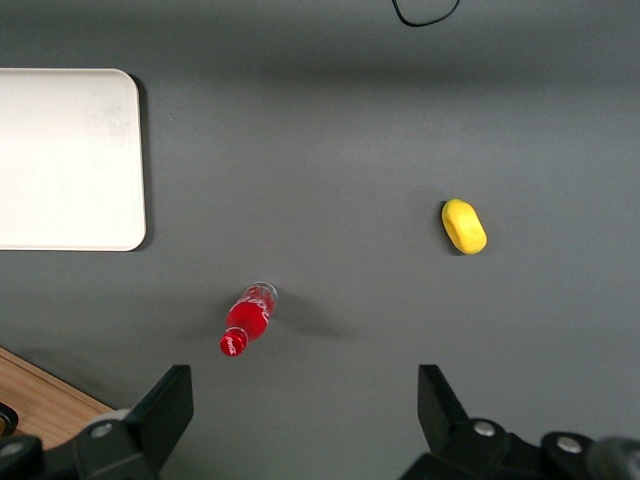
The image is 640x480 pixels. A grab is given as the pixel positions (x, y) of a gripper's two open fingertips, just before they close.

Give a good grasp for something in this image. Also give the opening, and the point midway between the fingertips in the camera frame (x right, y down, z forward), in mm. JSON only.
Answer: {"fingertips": [[219, 325], [256, 346]], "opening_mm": 49, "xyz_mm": [-102, 112, 453]}

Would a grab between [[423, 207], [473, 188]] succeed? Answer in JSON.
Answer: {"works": false, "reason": "slips"}

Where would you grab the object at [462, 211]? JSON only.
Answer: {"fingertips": [[437, 231], [483, 221]]}

